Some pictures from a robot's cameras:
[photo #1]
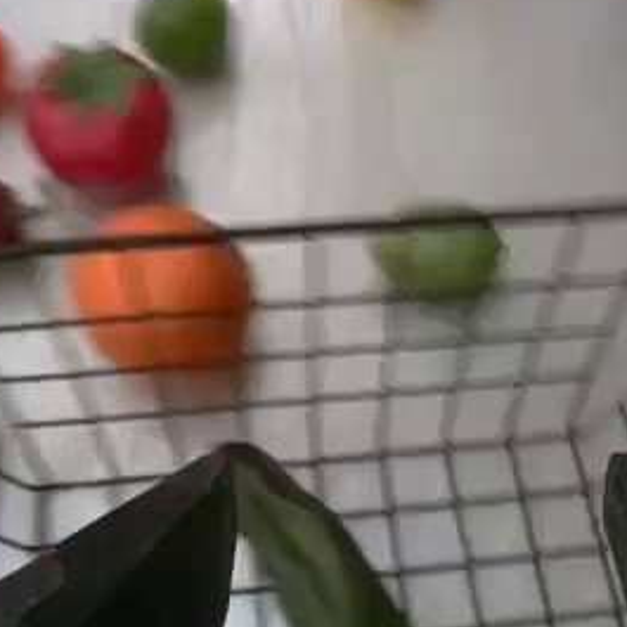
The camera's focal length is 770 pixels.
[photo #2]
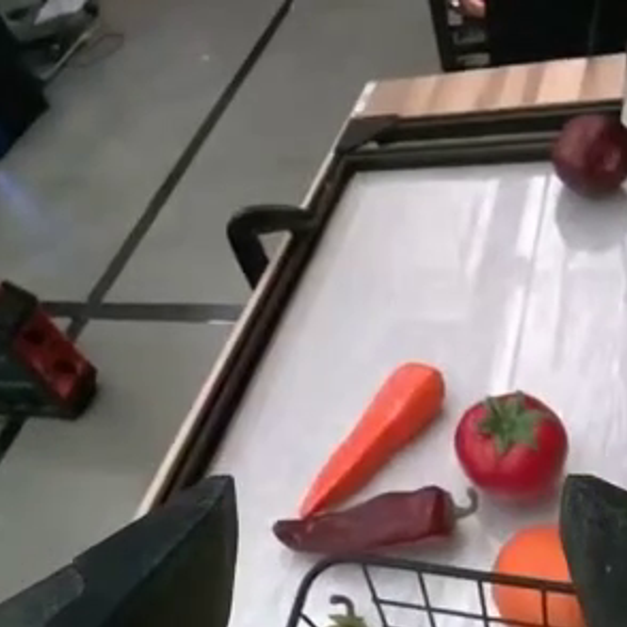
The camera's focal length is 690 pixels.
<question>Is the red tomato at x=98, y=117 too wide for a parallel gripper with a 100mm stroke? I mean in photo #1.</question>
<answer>no</answer>
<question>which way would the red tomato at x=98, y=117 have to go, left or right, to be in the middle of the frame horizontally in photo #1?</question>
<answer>right</answer>
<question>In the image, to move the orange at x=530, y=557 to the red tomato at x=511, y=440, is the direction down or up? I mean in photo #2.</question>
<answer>up</answer>
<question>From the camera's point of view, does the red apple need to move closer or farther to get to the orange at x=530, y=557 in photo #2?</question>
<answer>closer</answer>
